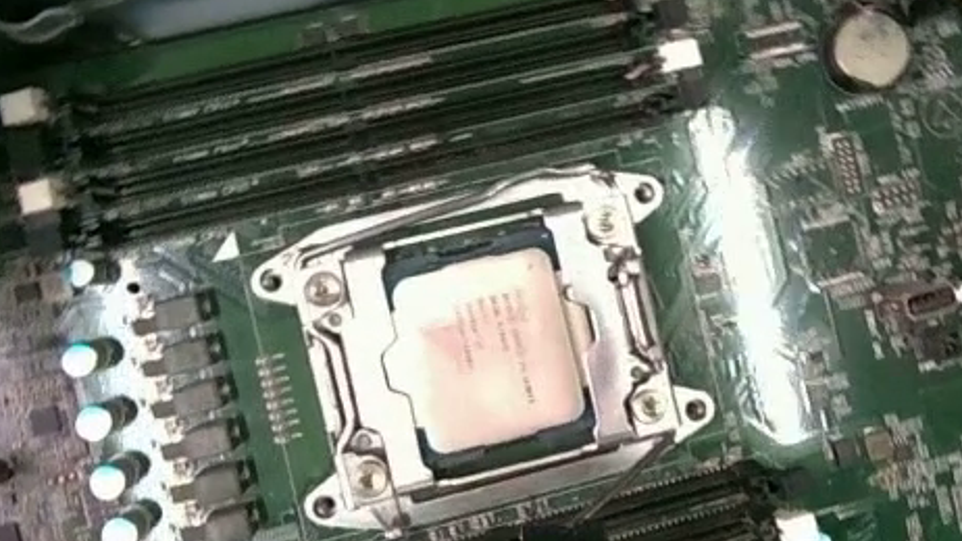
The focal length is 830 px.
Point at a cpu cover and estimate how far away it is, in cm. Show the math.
Position in the image: (617, 308)
Edge pixels: (316, 392), (652, 309)
Span in the image = sqrt((652 - 316)^2 + (392 - 309)^2) = 346 px
Real span: about 8.3 cm
Depth = focal length * real span / span in the image = 830 * 8.3 / 346 = 19.9 cm
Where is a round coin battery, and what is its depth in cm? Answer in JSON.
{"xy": [869, 42], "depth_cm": 21.1}
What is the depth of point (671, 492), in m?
0.20
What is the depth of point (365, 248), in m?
0.20
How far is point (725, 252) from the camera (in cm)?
21.1
